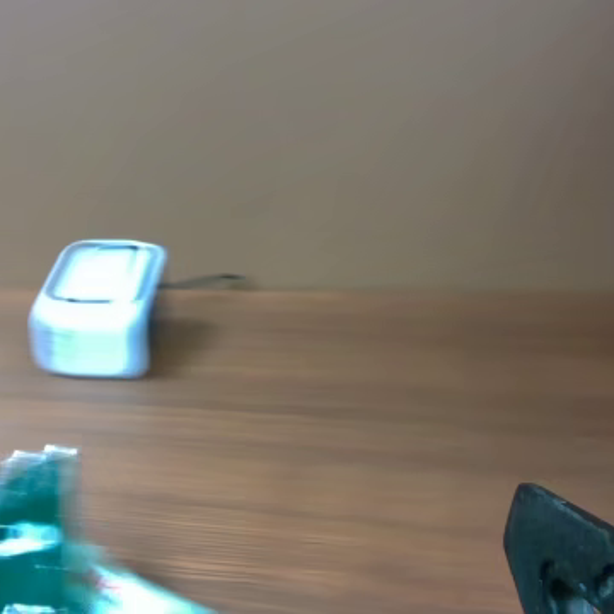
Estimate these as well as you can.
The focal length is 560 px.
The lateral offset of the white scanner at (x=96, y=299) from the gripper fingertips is 13.1 centimeters to the left.
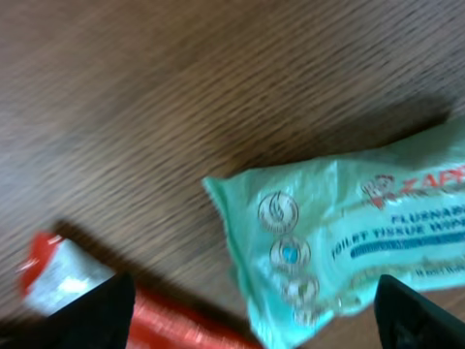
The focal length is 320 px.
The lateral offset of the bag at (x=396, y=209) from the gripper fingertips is 5.2 centimeters to the right.
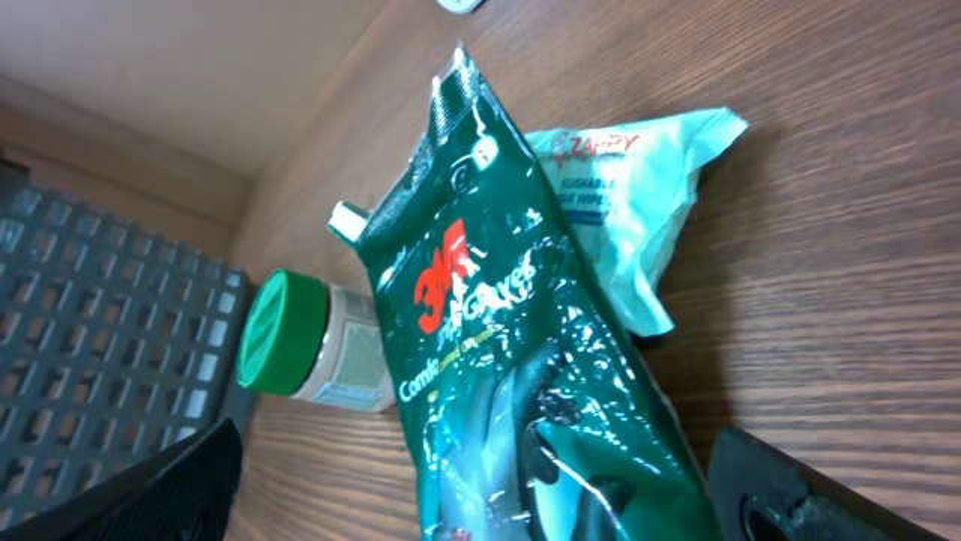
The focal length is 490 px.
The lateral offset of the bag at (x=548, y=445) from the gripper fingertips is 2.4 centimeters to the right.
